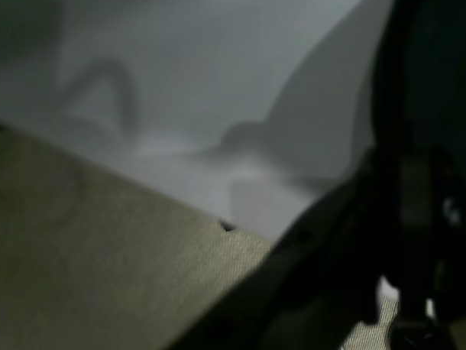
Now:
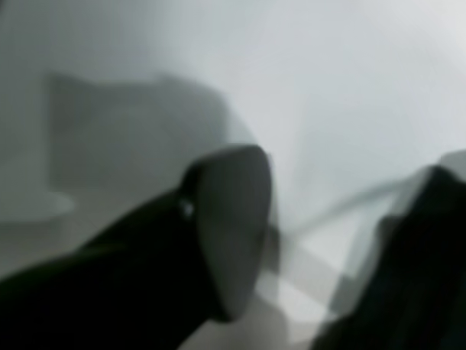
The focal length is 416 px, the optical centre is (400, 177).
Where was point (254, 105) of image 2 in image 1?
out of view
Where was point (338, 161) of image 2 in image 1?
out of view
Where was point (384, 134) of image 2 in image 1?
out of view
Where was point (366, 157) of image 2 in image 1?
out of view
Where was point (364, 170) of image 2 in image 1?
out of view
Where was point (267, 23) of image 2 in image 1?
out of view
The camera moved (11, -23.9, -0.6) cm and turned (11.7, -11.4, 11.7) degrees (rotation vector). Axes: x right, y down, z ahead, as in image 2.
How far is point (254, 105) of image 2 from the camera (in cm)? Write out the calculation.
Match in image 1: out of view, so can't triangulate
Depth by eye: about 11.1 cm
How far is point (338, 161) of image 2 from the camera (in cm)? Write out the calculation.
Match in image 1: out of view, so can't triangulate
Depth by eye: about 11.4 cm
